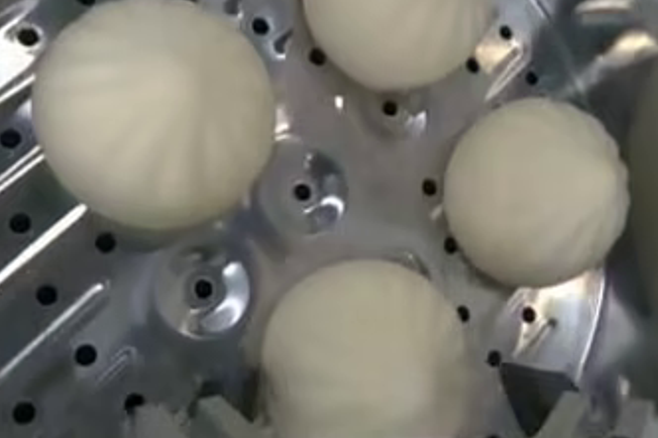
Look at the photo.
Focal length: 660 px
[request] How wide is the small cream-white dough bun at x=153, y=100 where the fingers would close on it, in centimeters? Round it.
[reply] Just about 7 centimeters.
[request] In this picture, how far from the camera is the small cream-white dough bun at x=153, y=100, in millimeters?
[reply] That's 178 millimeters.
